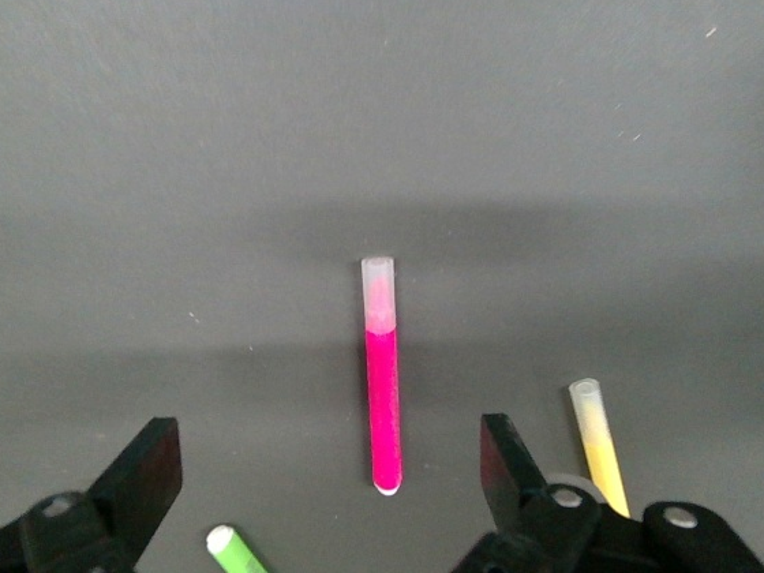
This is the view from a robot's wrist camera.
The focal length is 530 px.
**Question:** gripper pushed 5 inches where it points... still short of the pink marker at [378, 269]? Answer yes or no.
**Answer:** no

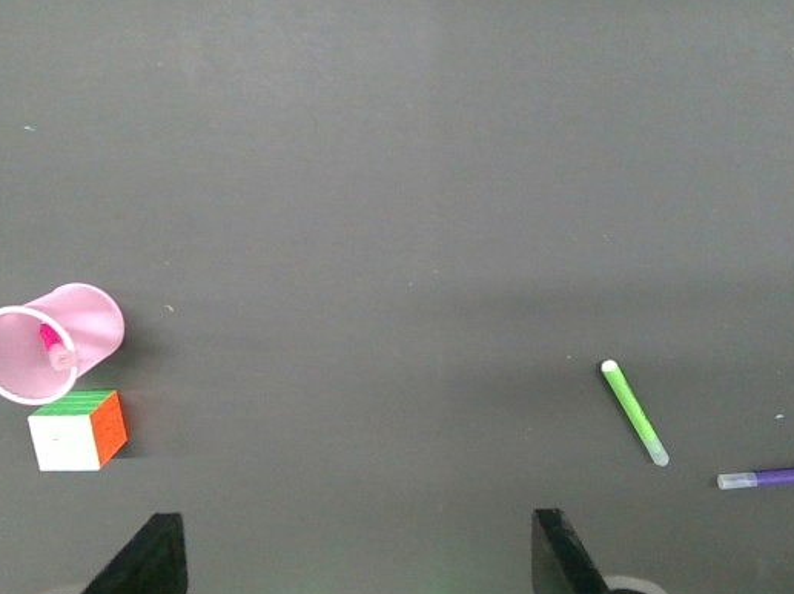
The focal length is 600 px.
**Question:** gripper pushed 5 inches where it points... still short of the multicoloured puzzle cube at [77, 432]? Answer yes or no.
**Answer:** yes

